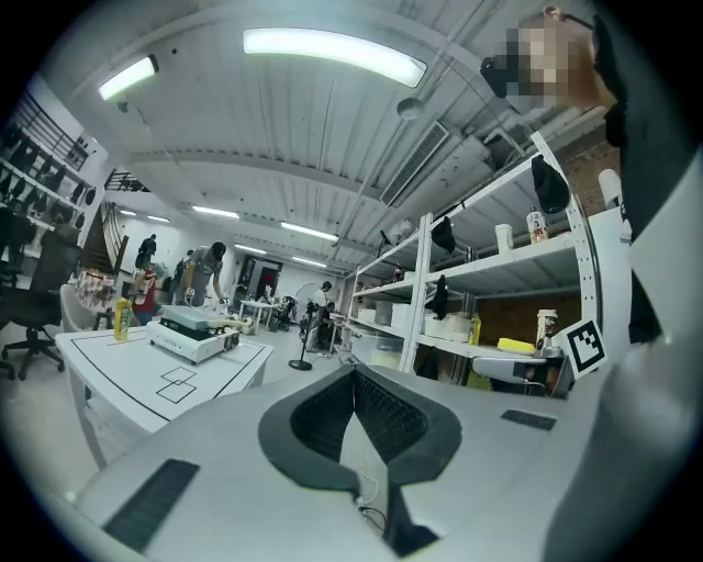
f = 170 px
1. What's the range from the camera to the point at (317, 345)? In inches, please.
About 159.7 in
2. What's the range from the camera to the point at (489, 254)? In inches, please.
About 48.3 in
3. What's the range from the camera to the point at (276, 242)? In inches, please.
About 190.3 in
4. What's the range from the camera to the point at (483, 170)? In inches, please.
About 45.0 in
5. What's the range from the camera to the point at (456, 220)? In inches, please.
About 40.1 in
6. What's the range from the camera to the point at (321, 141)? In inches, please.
About 62.6 in
